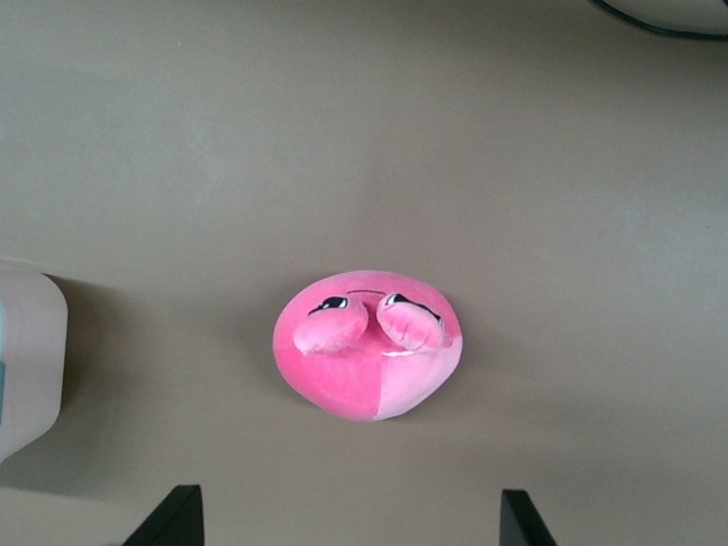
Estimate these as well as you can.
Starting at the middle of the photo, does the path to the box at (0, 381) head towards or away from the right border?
away from
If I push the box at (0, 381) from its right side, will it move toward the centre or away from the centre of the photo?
away from the centre
